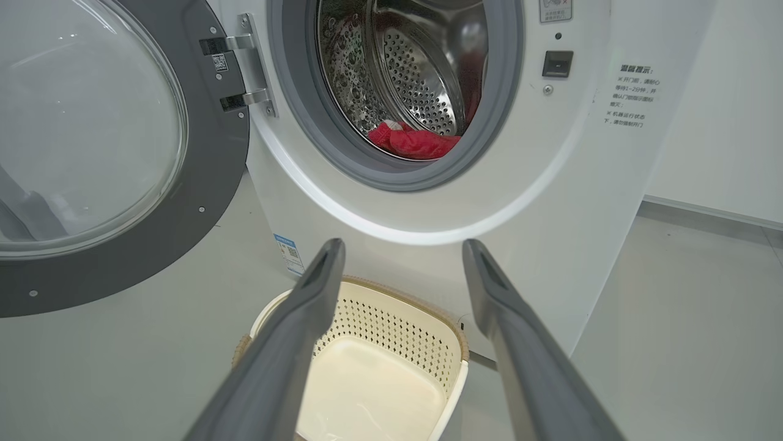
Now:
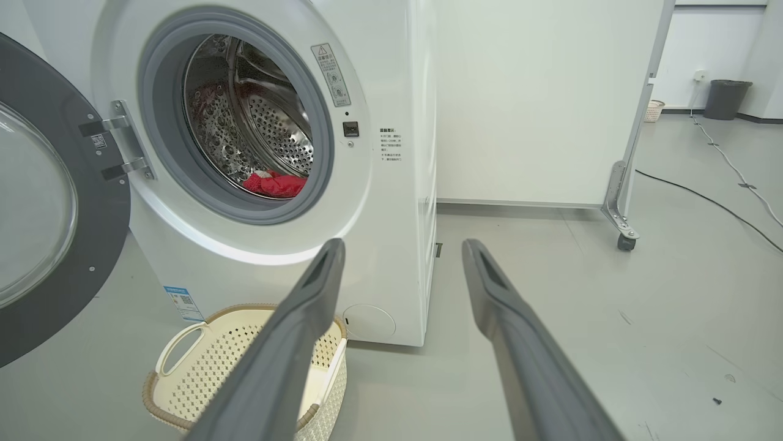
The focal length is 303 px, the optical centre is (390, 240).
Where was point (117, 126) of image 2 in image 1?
[241, 46]
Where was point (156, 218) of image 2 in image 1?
[273, 162]
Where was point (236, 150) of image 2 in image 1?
[362, 95]
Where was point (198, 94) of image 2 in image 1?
[332, 22]
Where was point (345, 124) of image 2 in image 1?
[549, 54]
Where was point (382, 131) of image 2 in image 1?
[624, 70]
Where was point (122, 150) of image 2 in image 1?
[244, 76]
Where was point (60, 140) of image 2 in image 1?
[179, 55]
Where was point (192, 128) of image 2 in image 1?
[322, 61]
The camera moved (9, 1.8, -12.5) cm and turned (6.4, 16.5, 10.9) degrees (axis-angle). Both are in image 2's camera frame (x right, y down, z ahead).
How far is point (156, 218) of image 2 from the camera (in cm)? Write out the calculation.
Same point in image 1: (273, 162)
Lens distortion: small
Without the rotation = (273, 162) rotated by (-6.4, -16.5, -10.9) degrees = (148, 223)
Shift in x = 148 - 156 = -8 px, too small to triangulate
Estimated depth ~ 54.7 cm
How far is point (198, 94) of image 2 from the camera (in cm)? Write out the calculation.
Same point in image 1: (332, 22)
Lens distortion: small
Without the rotation = (332, 22) rotated by (-6.4, -16.5, -10.9) degrees = (201, 71)
Shift in y = 71 - 94 = -23 px
Pixels from centre = 71 - 240 = -169 px
Depth = (focal length * move down - pixels from centre * move ahead) / shift = (303 * 1.8 - (-169) * (-12.5)) / (-23) = (545.4 - 2112.5) / (-23) = -1567.1 / (-23) = 68.1 cm
